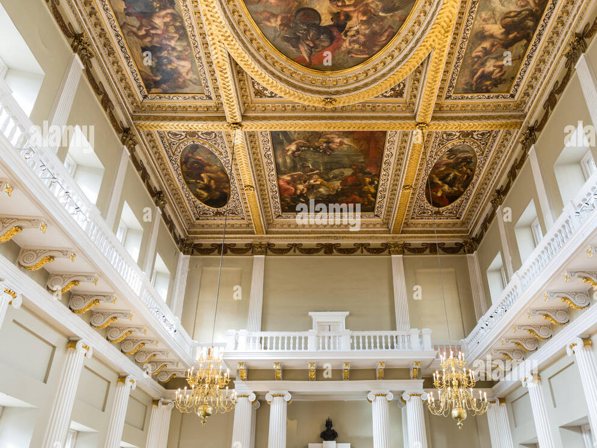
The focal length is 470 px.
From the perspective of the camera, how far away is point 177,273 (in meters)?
15.3

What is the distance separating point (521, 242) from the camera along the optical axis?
1186cm

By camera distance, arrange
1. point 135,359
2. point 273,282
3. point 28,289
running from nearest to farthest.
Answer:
point 28,289 < point 135,359 < point 273,282

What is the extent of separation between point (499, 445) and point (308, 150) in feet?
31.5

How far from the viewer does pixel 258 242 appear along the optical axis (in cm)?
1607

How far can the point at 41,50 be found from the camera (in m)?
8.28

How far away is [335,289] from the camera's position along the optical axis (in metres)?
15.4

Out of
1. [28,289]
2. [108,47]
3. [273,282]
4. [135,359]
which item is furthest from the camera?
[273,282]

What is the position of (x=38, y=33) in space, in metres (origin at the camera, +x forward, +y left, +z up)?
(8.18, 4.26, 3.11)

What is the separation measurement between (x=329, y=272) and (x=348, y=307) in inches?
54.1

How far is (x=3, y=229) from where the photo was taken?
280 inches

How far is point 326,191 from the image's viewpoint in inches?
577

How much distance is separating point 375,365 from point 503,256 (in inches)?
184

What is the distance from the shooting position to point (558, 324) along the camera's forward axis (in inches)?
380

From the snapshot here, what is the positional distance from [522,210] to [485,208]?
2.61 metres

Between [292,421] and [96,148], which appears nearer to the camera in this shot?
[96,148]

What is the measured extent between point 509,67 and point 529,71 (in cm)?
44

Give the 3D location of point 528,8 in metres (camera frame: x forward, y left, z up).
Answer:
(9.23, -4.57, 4.25)

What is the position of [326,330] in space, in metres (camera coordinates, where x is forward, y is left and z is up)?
(14.54, -0.89, -3.33)

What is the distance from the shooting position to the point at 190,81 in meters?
11.1

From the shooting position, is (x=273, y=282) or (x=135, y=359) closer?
(x=135, y=359)

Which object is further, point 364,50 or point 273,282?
point 273,282

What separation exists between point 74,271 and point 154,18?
17.0 feet
